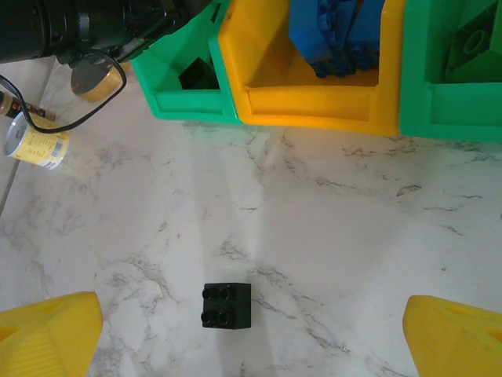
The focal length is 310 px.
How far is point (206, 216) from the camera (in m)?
0.282
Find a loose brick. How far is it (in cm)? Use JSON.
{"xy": [227, 305], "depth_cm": 21.9}
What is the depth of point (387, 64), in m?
0.158
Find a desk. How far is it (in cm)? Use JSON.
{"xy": [353, 235], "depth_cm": 20.4}
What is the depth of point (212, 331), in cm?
24.4
